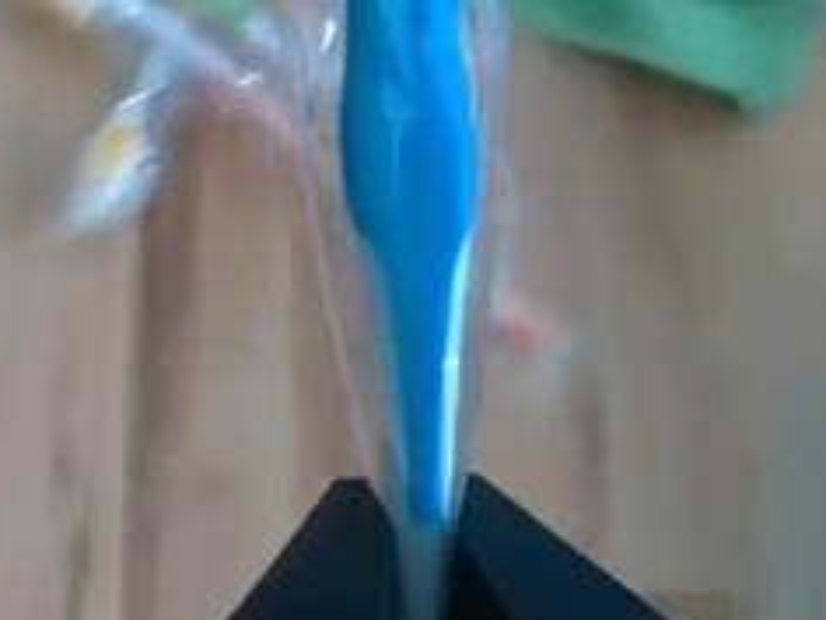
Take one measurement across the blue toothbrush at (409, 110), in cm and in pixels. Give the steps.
True size ≈ 1.2 cm
Edges: (344, 110), (474, 110)
Size in pixels = 474 - 344 = 130 px
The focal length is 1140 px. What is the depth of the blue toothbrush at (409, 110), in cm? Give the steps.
Depth = focal length · true size / size in pixels = 1140 · 1.2 / 130 = 10.5 cm
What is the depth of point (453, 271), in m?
0.100
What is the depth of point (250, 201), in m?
0.317
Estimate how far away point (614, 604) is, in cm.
7.6
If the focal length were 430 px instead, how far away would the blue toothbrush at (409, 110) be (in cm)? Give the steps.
Depth = focal length · true size / size in pixels = 430 · 1.2 / 130 = 4.0 cm
